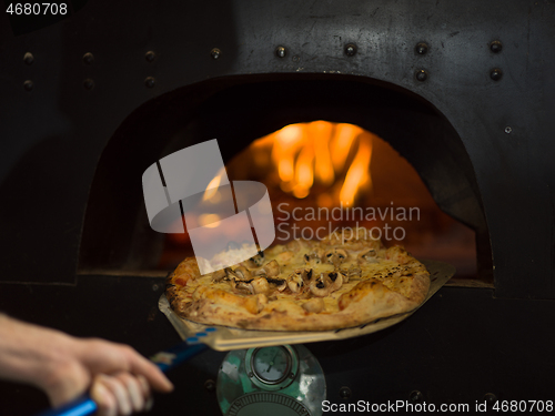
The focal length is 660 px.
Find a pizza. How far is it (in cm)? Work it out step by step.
Location: (303, 285)
Endpoints: (168, 298), (427, 274)
Size in the image = √((427 − 168)² + (298 − 274)²) = 260 px
True size ≈ 30.4 cm
Depth = focal length × true size / size in the image = 660 × 30.4 / 260 = 77.2 cm
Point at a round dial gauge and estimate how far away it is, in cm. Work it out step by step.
Location: (272, 366)
Endpoints: (245, 368), (298, 365)
Size in the image = √((298 − 245)² + (368 − 365)²) = 53 px
True size ≈ 6.4 cm
Depth = focal length × true size / size in the image = 660 × 6.4 / 53 = 79.7 cm
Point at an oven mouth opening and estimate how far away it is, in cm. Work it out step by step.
Location: (298, 171)
Endpoints: (98, 168), (471, 171)
Size in the image = √((471 − 98)² + (171 − 168)²) = 373 px
True size ≈ 58.7 cm
Depth = focal length × true size / size in the image = 660 × 58.7 / 373 = 103.9 cm
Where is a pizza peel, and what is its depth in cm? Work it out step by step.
Location: (293, 337)
Endpoints: (184, 340), (453, 273)
Size in the image = √((453 − 184)² + (340 − 273)²) = 277 px
True size ≈ 28.1 cm
Depth = focal length × true size / size in the image = 660 × 28.1 / 277 = 67.0 cm
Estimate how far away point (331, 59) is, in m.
0.855
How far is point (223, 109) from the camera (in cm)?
103.5
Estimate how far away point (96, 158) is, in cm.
90.1
